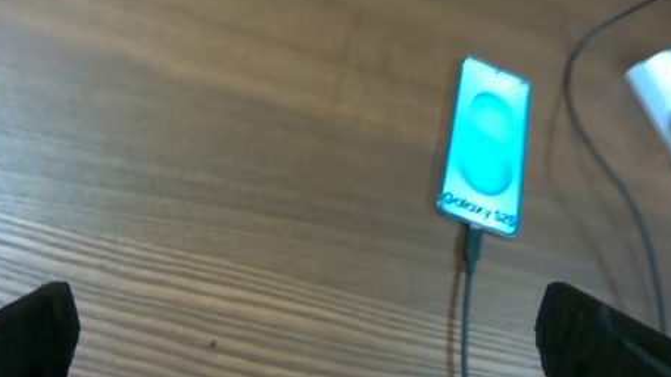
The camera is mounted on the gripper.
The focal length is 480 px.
To center on the phone @ 483,164, the arm must translate right.
The approach-axis offset between the TCP and the phone @ 483,164 is twenty-seven centimetres.
